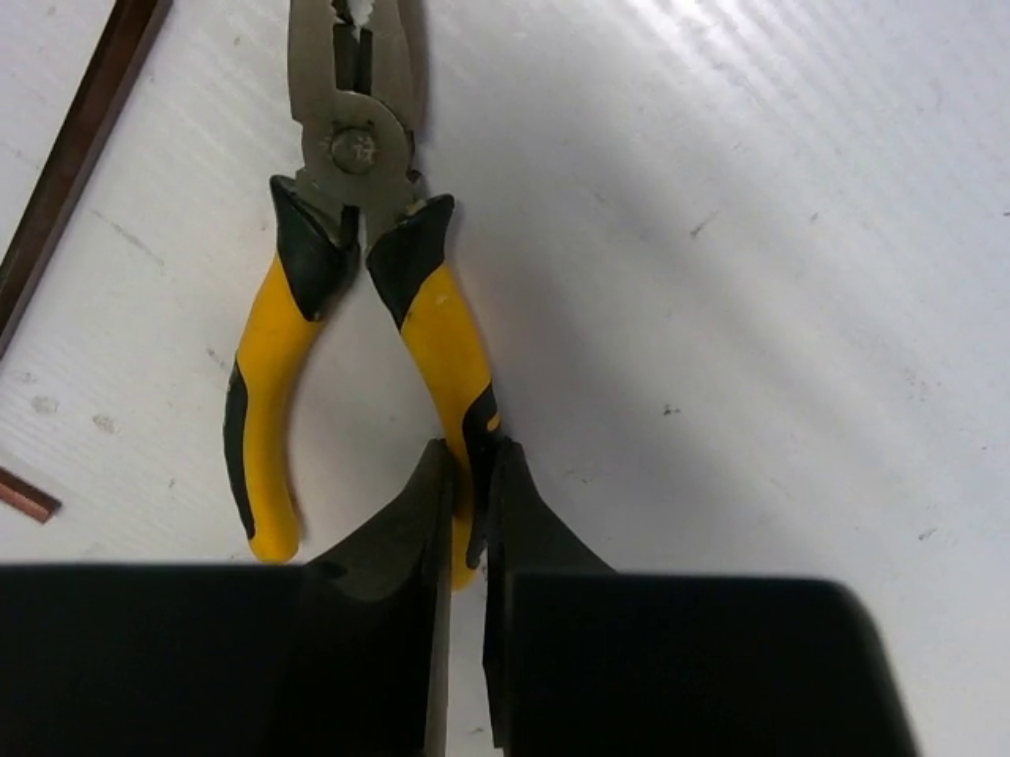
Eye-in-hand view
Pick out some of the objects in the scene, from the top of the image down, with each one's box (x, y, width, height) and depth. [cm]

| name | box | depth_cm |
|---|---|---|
| brown strip | [0, 0, 170, 358] | 10.9 |
| brown strip | [0, 467, 62, 57] | 16.8 |

